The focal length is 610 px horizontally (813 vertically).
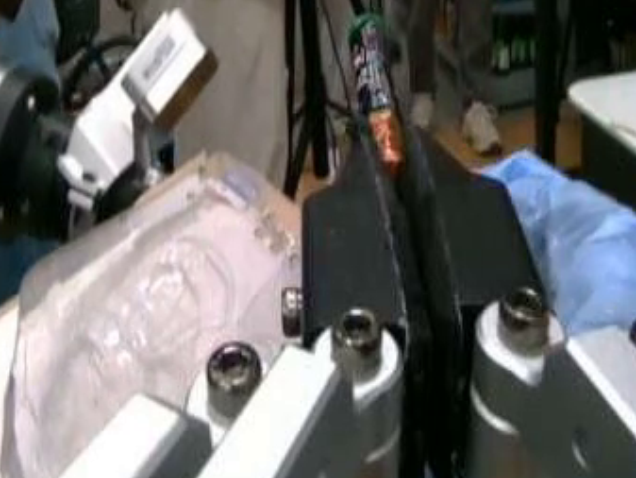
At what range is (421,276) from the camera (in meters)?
0.11

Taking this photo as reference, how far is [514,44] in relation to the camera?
2.76 m

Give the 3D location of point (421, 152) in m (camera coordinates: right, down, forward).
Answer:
(0.022, -0.014, 0.126)

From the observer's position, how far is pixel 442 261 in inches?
4.11

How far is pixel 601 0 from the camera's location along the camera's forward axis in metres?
2.10

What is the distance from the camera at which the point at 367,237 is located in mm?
110

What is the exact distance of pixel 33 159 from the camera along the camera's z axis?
0.32 metres

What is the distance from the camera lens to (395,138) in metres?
0.13

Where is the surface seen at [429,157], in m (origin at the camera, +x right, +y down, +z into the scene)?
(0.023, -0.013, 0.125)

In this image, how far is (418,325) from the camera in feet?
0.33

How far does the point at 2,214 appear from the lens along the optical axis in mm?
325
